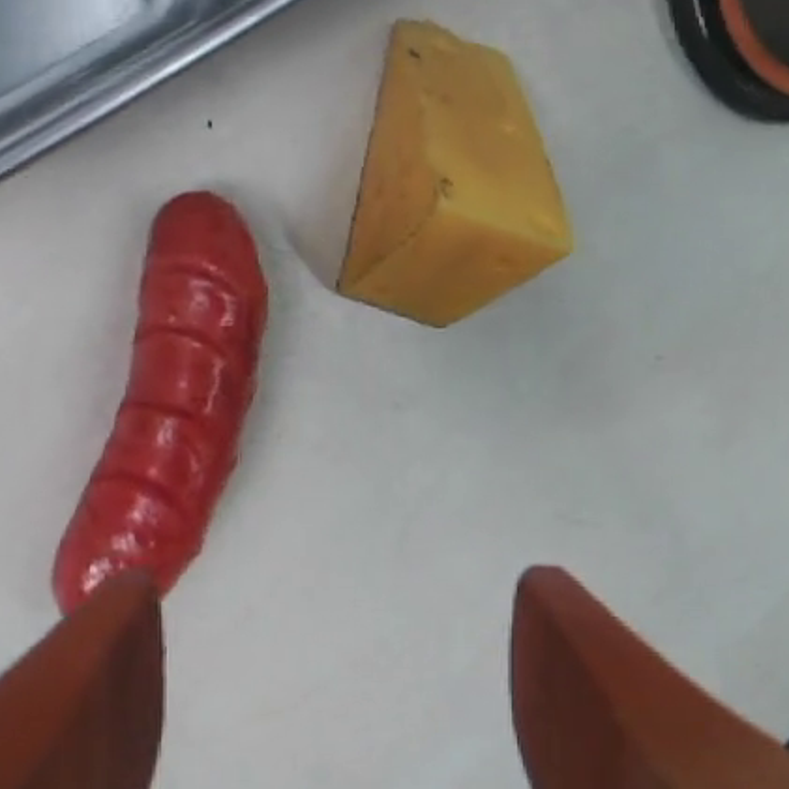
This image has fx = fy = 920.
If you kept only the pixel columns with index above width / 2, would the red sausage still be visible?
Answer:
no
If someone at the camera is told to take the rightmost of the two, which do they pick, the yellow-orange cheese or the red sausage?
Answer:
the yellow-orange cheese
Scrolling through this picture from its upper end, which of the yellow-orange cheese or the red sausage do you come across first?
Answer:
the yellow-orange cheese
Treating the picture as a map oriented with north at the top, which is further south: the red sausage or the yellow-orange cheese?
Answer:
the red sausage
